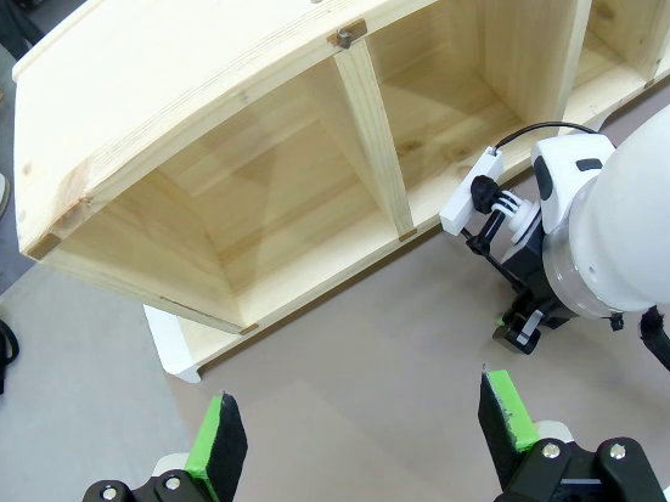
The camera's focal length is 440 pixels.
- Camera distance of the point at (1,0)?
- Around 192.4 cm
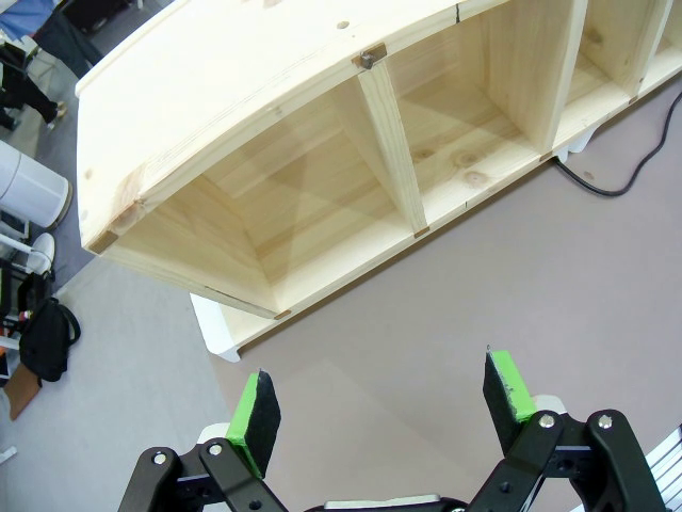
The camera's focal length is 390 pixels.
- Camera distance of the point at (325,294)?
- Around 46.2 cm
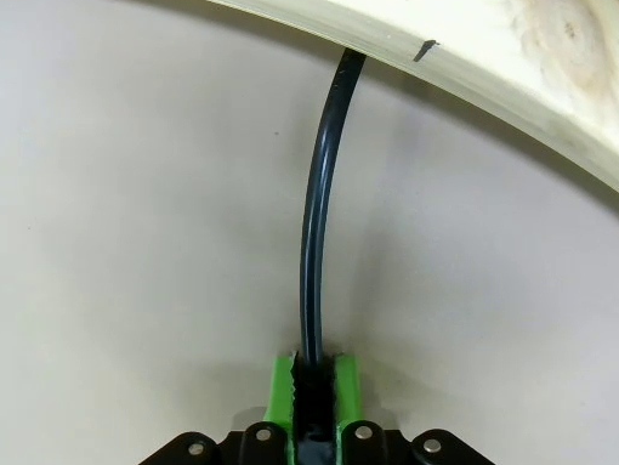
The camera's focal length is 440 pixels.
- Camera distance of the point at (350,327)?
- Around 15.4 cm
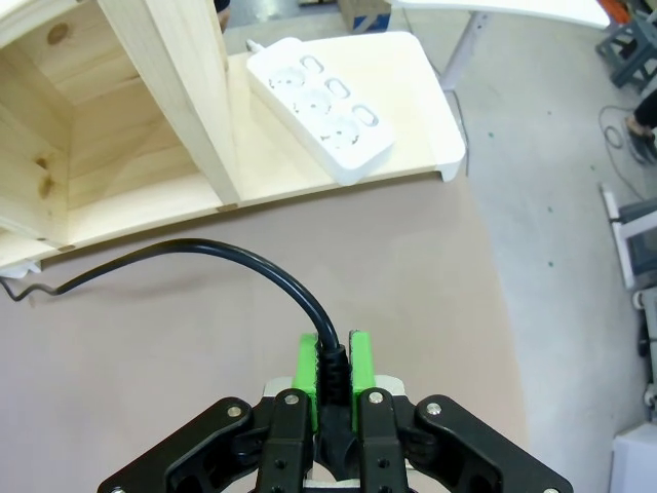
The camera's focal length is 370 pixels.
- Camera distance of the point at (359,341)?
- Around 13.1 cm
